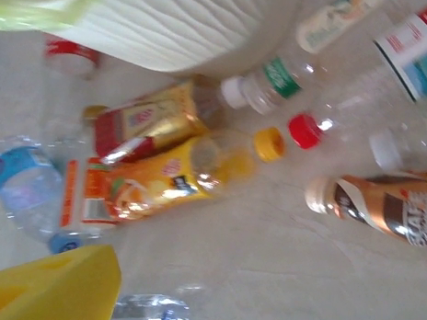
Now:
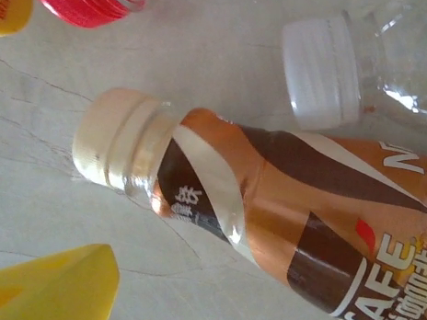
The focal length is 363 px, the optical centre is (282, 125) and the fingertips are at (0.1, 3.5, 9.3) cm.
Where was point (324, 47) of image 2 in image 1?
[384, 140]
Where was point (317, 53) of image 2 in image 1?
[382, 143]
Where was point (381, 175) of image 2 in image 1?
[411, 174]
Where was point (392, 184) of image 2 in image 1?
[415, 176]
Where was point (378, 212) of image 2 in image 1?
[408, 185]
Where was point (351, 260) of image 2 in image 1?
[401, 204]
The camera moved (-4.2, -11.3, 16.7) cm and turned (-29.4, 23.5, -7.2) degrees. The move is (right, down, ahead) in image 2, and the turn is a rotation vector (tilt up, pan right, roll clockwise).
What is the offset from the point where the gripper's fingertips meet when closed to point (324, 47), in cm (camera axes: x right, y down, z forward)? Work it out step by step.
Same point in image 1: (384, 140)
Lens distortion: small
With the camera's turn undone = (384, 140) rotated by (29.4, -23.5, 7.2) degrees = (242, -55)
Disparity in y = -55 − 47 = -102 px
Pixels from centre = -55 − 125 = -180 px
Depth = (focal length × move down − pixels from centre × move ahead) / disparity = (363 × (-11.3) − (-180) × 16.7) / (-102) = (-4101.9 − (-3006)) / (-102) = -1095.9 / (-102) = 10.7 cm
Right of the camera = (x − centre x) × depth / focal length = (324 − 282) × 10.7 / 363 = 1.2 cm
Down from the camera = (y − centre y) × depth / focal length = (47 − 125) × 10.7 / 363 = -2.3 cm
Offset = (right, down, depth) − fingertips = (1.2, -2.3, 10.7) − (0.1, 3.5, 9.3) = (1.1, -5.8, 1.4) cm
Would the fingertips close on that exact spot? no
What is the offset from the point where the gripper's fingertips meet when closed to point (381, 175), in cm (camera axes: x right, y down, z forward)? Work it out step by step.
Same point in image 1: (411, 174)
Lens distortion: small
With the camera's turn undone = (411, 174) rotated by (29.4, -23.5, 7.2) degrees = (262, -12)
Disparity in y = -12 − 175 = -187 px
Pixels from centre = -12 − 125 = -137 px
Depth = (focal length × move down − pixels from centre × move ahead) / disparity = (363 × (-11.3) − (-137) × 16.7) / (-187) = (-4101.9 − (-2287.9)) / (-187) = -1814 / (-187) = 9.7 cm
Right of the camera = (x − centre x) × depth / focal length = (381 − 282) × 9.7 / 363 = 2.6 cm
Down from the camera = (y − centre y) × depth / focal length = (175 − 125) × 9.7 / 363 = 1.3 cm
Offset = (right, down, depth) − fingertips = (2.6, 1.3, 9.7) − (0.1, 3.5, 9.3) = (2.5, -2.2, 0.4) cm
Would the fingertips close on that exact spot? maybe
